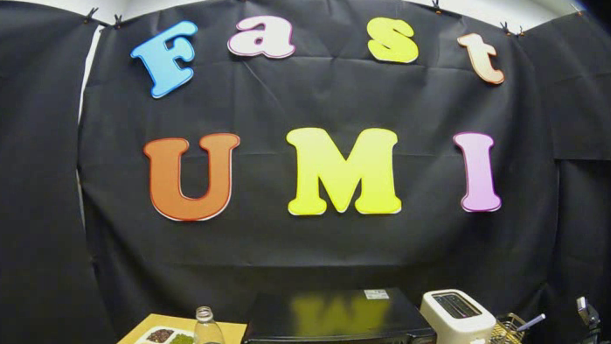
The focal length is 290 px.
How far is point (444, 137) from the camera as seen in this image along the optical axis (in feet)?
2.779

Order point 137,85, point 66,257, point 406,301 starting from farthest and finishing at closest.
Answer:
point 137,85, point 66,257, point 406,301

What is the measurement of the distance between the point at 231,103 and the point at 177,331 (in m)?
0.752

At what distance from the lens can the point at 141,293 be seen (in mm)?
721

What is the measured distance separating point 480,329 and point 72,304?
1.079 metres

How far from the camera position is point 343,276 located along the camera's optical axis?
2.471ft

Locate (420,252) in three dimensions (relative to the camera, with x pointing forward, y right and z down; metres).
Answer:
(0.771, 0.361, 0.260)

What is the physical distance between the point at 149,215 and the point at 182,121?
0.348 metres

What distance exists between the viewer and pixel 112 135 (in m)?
0.745

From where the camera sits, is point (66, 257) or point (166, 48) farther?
point (166, 48)

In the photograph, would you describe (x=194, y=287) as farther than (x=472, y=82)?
No

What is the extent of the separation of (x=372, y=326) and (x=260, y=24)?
3.404 feet

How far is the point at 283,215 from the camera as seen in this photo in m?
0.793

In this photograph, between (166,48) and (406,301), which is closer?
(406,301)

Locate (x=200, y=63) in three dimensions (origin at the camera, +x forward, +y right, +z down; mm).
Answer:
(818, -325, -427)

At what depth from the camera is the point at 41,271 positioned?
465 millimetres

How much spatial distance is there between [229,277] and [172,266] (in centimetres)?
18.6

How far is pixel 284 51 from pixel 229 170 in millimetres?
483

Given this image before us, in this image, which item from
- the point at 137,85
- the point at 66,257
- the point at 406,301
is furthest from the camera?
the point at 137,85

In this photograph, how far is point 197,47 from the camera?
2.691 ft

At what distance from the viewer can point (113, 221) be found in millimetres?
709

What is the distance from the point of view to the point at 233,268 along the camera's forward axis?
0.744 metres

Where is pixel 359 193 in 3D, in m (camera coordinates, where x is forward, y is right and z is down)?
(0.825, 0.163, 0.070)
